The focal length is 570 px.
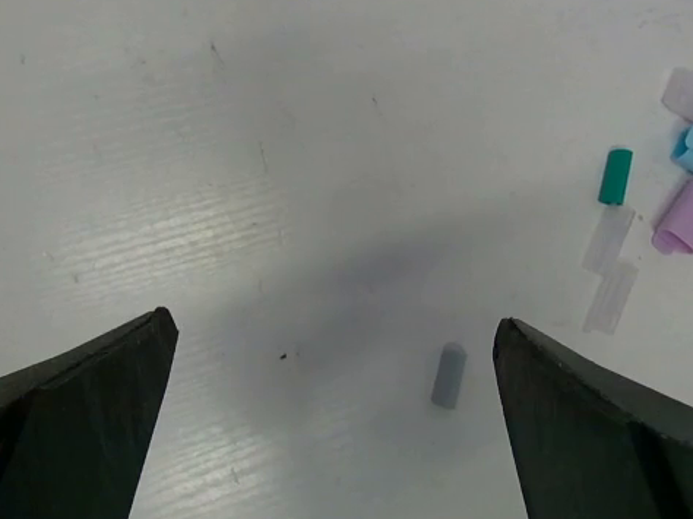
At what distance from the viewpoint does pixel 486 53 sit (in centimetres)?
31.0

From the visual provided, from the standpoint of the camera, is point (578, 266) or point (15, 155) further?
point (578, 266)

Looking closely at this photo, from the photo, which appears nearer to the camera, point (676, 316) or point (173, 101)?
point (173, 101)

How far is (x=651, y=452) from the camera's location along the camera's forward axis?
7.2 cm

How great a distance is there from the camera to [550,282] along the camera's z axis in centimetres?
31.4

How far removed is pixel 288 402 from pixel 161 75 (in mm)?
178

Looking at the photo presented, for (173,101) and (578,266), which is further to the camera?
(578,266)

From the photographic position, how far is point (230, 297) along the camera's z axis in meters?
0.29

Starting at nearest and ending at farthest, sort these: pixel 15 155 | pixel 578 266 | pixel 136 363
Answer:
1. pixel 136 363
2. pixel 15 155
3. pixel 578 266

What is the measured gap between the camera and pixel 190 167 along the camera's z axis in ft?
0.95

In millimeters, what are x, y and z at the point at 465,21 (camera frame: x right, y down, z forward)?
(65, -129, 309)

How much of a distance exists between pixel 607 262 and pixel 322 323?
0.537 feet

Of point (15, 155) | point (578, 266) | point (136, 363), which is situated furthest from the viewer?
point (578, 266)

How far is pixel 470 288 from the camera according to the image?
1.012ft

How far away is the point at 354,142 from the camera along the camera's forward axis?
0.986 ft

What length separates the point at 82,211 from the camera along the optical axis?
28.2cm

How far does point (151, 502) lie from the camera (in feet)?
0.94

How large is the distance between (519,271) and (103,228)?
218 millimetres

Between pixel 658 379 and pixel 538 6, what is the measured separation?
0.22 metres

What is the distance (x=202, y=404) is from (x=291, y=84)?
170mm

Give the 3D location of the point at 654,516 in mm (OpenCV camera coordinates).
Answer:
(39, 32, 71)

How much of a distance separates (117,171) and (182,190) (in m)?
0.03

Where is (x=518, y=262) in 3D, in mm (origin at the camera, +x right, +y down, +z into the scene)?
(94, 2, 312)
